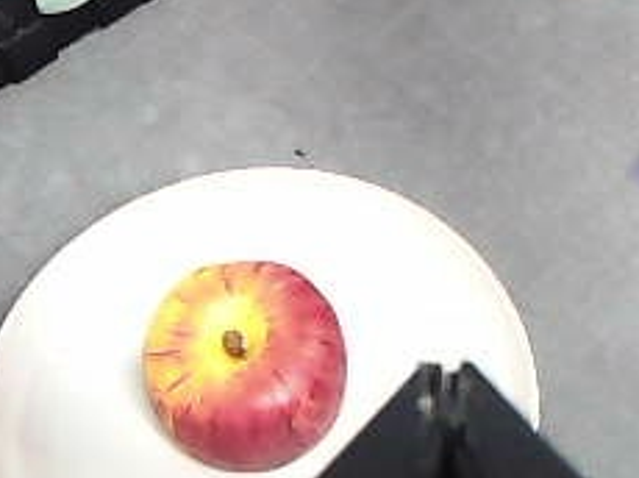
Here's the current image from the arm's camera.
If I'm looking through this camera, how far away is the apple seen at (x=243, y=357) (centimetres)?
In camera coordinates, the apple seen at (x=243, y=357) has a depth of 46.1 cm.
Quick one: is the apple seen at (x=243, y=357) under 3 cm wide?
No
